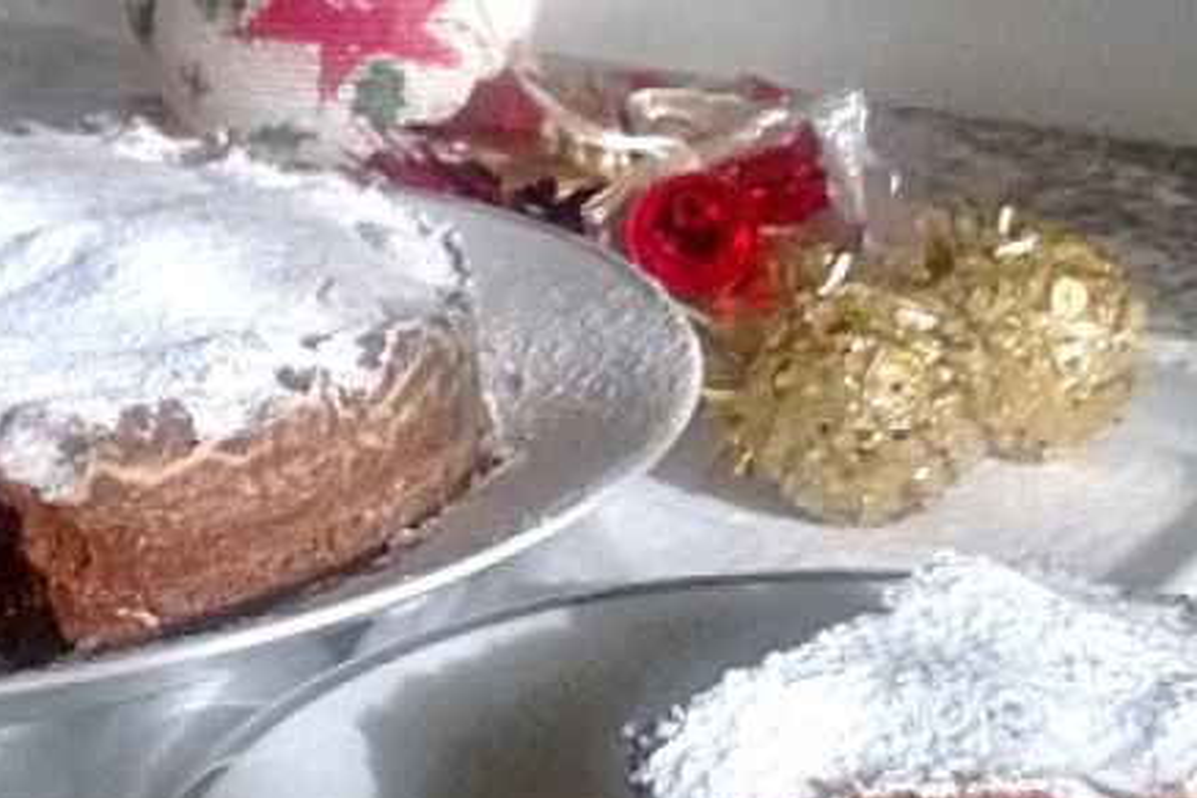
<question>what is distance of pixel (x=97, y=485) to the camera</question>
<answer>About 887 millimetres.</answer>
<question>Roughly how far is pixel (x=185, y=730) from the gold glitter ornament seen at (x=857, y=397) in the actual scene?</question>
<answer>About 180 millimetres.</answer>
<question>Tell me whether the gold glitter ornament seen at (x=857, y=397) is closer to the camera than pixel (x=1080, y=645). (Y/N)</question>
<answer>N.</answer>
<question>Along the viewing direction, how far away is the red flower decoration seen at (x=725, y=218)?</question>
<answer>About 1031 millimetres.</answer>
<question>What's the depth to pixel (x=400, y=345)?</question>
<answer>About 921 millimetres.</answer>
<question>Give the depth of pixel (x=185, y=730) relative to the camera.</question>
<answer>About 842 millimetres.</answer>
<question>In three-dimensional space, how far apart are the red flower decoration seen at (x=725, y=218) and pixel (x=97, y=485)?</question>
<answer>About 223 millimetres.</answer>
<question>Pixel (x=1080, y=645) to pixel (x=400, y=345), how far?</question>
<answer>About 210 millimetres.</answer>
